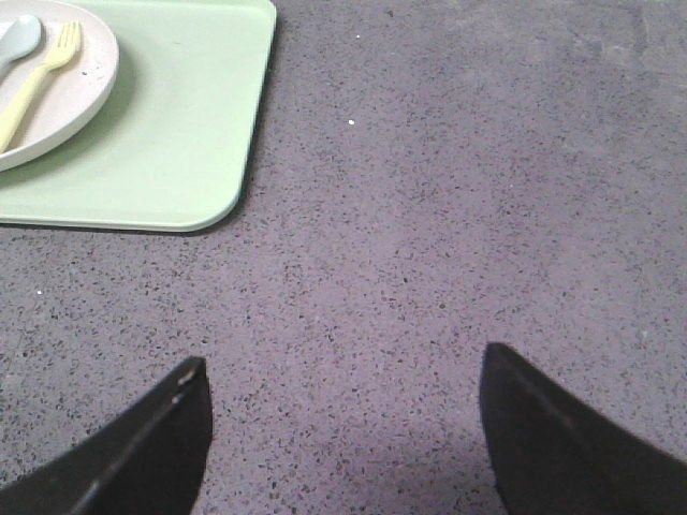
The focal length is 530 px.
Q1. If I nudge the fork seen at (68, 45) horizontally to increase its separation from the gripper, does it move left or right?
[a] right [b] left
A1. [b]

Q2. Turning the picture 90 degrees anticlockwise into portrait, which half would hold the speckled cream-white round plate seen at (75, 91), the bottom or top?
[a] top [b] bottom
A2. [b]

